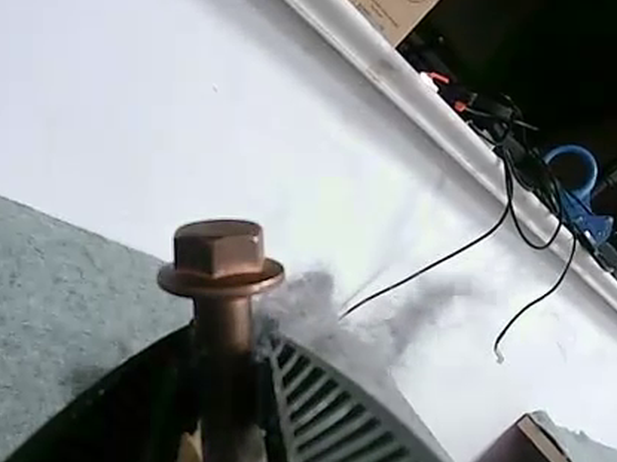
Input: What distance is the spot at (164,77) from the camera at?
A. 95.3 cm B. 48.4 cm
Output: B. 48.4 cm
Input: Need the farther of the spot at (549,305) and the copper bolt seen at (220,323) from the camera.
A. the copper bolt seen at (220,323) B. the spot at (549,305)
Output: B. the spot at (549,305)
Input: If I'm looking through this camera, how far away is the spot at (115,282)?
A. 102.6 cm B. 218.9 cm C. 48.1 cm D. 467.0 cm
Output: C. 48.1 cm
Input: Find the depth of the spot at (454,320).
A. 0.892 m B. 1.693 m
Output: A. 0.892 m
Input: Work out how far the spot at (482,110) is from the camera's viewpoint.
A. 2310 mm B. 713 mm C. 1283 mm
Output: B. 713 mm
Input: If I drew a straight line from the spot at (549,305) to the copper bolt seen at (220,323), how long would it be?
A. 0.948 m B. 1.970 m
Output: A. 0.948 m
